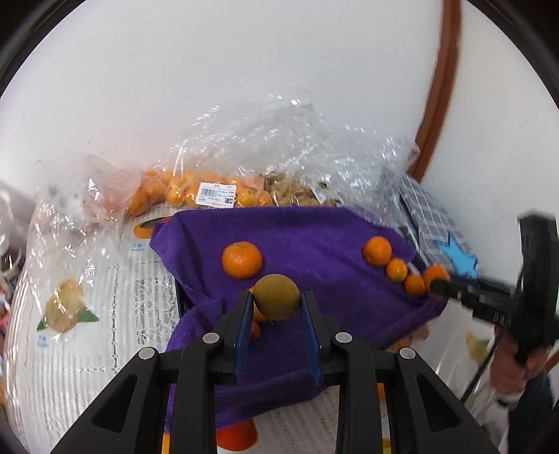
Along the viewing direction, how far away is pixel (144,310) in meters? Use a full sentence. Relative to the camera, pixel (144,310) sits at a depth of 0.170 m.
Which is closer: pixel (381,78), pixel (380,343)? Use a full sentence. In the depth comparison of pixel (381,78) and pixel (380,343), the closer one is pixel (380,343).
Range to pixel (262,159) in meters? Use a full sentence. The camera is separated from pixel (262,159) by 0.353 m.
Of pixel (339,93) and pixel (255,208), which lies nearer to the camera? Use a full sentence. When pixel (339,93) and pixel (255,208) are compared by distance to the camera, the closer is pixel (255,208).
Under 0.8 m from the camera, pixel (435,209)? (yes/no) yes
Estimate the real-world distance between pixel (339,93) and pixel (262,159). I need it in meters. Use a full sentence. The distance from pixel (339,93) to pixel (262,159) is 0.252 m.
